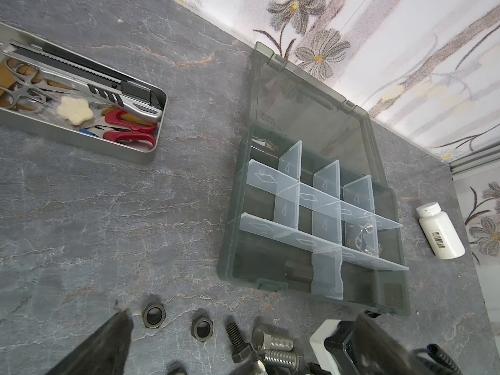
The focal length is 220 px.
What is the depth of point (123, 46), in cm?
29.9
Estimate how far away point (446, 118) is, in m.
0.574
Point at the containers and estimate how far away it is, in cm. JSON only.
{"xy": [361, 234], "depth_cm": 34.9}
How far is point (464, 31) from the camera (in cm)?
40.6
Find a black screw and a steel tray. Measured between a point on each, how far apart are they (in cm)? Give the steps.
Black screw: pixel (237, 340), depth ≈ 24.1 cm
Steel tray: pixel (54, 133), depth ≈ 22.1 cm
Gap in the image plane ≈ 27.4 cm
Depth gap = 24.1 - 22.1 = 2.0 cm
Total distance = √(gap in the image plane² + depth gap²) = √(27.4² + 2.0²) = 27.5 cm
